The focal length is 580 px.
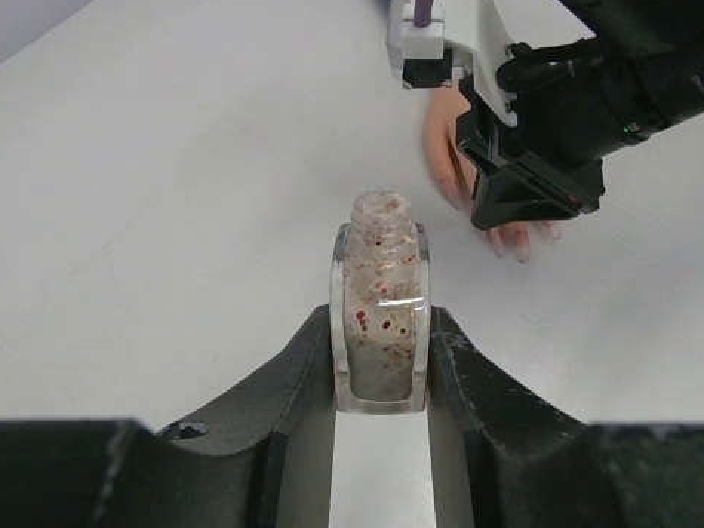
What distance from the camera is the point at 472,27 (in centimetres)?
25.9

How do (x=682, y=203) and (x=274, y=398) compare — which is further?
(x=682, y=203)

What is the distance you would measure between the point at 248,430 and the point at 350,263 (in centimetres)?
5.0

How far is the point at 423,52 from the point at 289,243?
0.231 m

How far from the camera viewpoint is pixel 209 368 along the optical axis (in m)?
0.415

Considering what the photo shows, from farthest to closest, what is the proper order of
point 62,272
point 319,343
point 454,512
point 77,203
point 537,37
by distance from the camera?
point 537,37 > point 77,203 > point 62,272 > point 319,343 > point 454,512

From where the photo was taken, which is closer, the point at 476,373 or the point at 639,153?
the point at 476,373

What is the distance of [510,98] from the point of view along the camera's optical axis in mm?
289

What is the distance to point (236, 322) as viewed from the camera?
0.431 meters

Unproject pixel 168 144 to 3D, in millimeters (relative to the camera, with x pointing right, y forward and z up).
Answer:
(-161, 519, 105)

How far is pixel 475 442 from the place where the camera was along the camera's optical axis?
0.225 ft

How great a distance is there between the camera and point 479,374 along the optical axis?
0.324 ft

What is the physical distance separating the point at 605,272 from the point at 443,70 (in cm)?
23.2

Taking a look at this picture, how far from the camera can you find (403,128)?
0.502 m

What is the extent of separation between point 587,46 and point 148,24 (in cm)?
48.2

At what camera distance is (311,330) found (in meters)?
0.128

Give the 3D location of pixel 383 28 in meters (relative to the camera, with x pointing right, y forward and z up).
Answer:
(0.031, 0.565, 0.231)

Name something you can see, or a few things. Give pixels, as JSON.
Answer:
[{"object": "small clear polish bottle", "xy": [383, 310]}]
